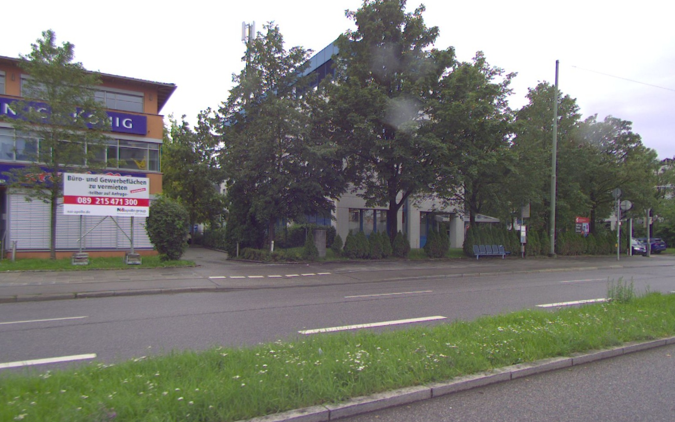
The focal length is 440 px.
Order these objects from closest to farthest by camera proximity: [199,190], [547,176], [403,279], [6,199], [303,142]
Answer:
1. [403,279]
2. [303,142]
3. [6,199]
4. [547,176]
5. [199,190]

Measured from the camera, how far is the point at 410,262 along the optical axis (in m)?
20.5

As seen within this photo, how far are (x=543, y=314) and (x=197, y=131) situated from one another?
3533 centimetres

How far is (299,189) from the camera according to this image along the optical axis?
21820 mm

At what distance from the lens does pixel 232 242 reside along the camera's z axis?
82.5 feet

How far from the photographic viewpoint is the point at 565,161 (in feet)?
102

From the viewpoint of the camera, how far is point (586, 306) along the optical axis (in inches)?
298

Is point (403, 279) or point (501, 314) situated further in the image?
point (403, 279)

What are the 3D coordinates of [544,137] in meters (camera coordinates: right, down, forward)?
(15.07, -5.14, 33.06)

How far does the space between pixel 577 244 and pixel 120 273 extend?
29.5 metres

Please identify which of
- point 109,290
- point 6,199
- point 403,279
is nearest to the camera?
point 109,290

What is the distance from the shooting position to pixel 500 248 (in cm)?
2656

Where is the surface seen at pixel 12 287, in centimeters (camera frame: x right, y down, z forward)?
(-852, 190, 1090)

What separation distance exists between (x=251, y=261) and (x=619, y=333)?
15.0 meters

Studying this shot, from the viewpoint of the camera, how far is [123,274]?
1365cm

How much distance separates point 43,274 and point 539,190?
29.0 meters

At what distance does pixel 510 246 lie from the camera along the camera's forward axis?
2771cm

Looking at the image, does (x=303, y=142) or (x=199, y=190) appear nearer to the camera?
(x=303, y=142)

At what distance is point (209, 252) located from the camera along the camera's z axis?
27595 mm

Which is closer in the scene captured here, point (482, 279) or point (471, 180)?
point (482, 279)

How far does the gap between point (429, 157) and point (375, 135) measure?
3.28 meters

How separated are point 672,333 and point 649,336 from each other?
63 cm

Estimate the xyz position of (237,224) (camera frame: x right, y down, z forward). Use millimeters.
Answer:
(-5400, 737, 23305)
